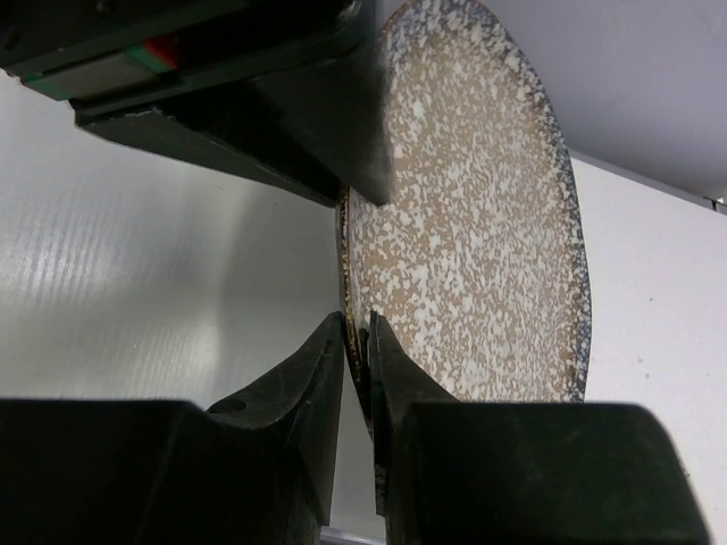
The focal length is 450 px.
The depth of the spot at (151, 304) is 22 centimeters.
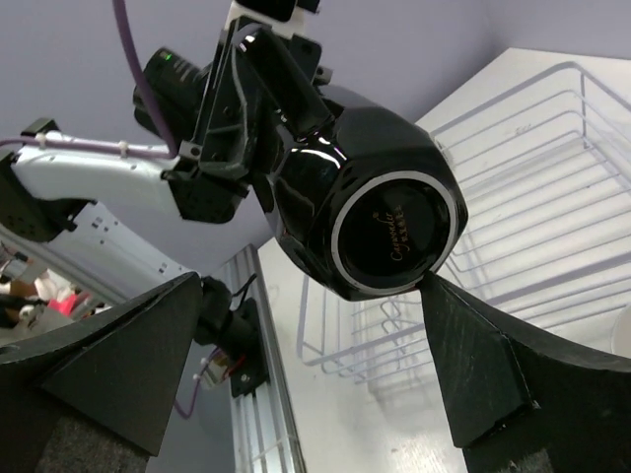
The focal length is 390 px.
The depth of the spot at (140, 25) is 65 centimeters.
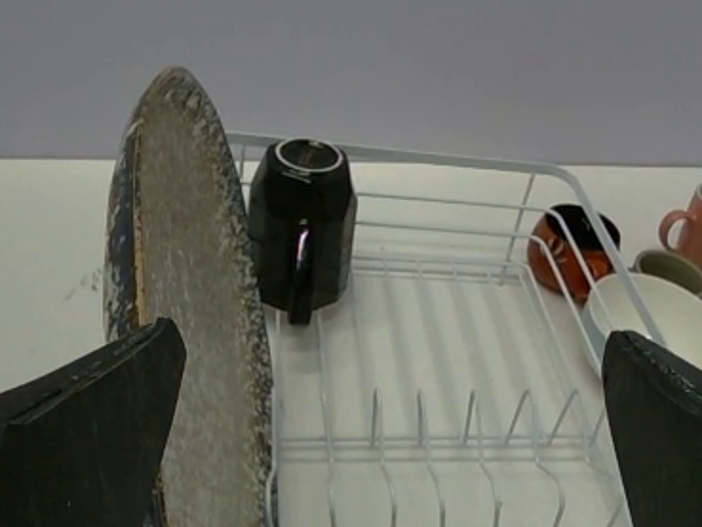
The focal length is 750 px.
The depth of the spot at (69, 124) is 69 centimeters.
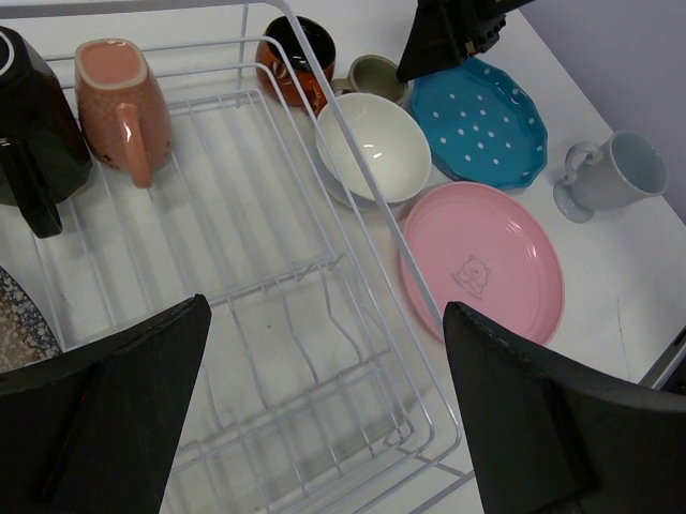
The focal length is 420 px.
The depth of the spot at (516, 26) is 64 centimeters.
